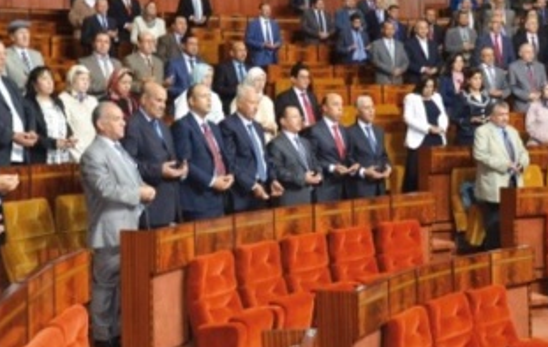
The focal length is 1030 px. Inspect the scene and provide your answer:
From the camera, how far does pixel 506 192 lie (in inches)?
204

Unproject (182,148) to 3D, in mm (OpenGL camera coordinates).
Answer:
(-367, 99, -4105)

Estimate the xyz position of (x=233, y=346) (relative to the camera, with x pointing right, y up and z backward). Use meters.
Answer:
(-0.13, -0.54, -3.23)

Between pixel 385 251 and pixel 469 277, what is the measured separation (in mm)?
589

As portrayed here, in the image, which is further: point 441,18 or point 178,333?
point 441,18

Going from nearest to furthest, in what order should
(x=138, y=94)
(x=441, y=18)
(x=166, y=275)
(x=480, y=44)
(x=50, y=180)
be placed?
(x=166, y=275)
(x=50, y=180)
(x=138, y=94)
(x=480, y=44)
(x=441, y=18)

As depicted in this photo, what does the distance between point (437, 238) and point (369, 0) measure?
9.25 feet

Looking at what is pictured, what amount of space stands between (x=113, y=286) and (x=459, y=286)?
1278 millimetres

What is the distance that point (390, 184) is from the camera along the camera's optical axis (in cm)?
613

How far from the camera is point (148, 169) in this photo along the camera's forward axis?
384 centimetres

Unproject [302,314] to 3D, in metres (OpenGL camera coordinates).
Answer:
(0.10, -0.48, -3.58)

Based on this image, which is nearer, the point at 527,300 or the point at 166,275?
the point at 166,275

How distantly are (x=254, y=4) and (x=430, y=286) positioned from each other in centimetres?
581

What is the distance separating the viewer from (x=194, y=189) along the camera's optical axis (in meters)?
4.20

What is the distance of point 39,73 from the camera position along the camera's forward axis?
169 inches

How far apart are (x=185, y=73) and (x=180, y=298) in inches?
109

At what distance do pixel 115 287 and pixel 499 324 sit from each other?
1453 millimetres

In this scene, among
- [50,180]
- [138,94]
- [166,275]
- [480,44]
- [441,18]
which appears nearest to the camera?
[166,275]

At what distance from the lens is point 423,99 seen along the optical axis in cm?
605

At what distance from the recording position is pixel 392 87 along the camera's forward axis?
699cm

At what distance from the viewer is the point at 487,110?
608 centimetres

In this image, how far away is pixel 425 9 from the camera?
9.69m

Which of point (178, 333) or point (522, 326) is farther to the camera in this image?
point (522, 326)
